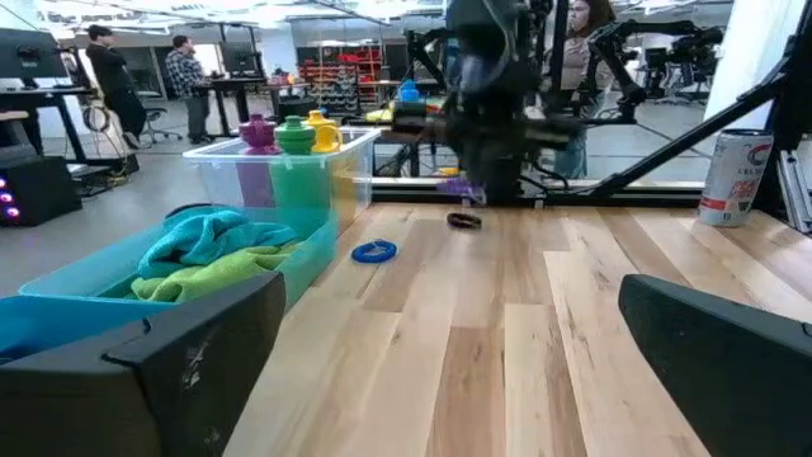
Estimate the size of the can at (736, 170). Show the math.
Real span ~ 15.0 cm
Endpoints: (722, 225), (748, 129)
Span in pixels = sqrt((748 - 722)**2 + (225 - 129)**2) = 99 px
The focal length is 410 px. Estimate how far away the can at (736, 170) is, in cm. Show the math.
Depth = focal length * real span / span in pixels = 410 * 15.0 / 99 = 62.1 cm
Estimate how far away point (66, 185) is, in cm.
301.2
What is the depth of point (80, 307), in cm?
35.4
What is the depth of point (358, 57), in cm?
385.4
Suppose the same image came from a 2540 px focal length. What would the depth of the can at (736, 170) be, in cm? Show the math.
Depth = focal length * real span / span in pixels = 2540 * 15.0 / 99 = 384.8 cm
